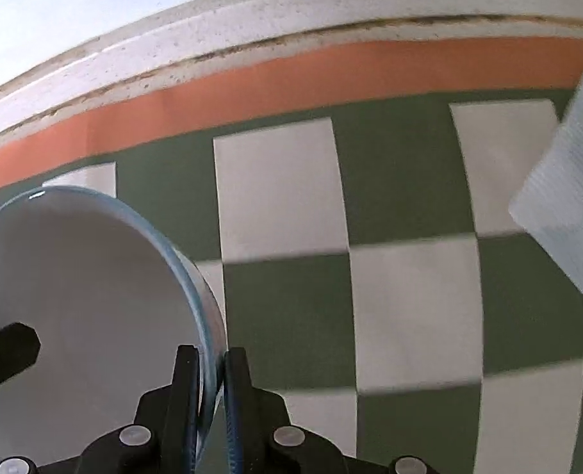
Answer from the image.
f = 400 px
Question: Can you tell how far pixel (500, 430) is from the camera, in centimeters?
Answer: I'd say 18.3cm.

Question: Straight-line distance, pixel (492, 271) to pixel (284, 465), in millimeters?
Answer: Close to 169mm.

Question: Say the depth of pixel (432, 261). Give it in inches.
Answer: 7.9in.

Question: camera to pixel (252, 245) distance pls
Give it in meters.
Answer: Its depth is about 0.220m.

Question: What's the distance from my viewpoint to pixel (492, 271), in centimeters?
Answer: Close to 19.5cm.

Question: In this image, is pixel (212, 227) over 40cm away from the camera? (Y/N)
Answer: N.

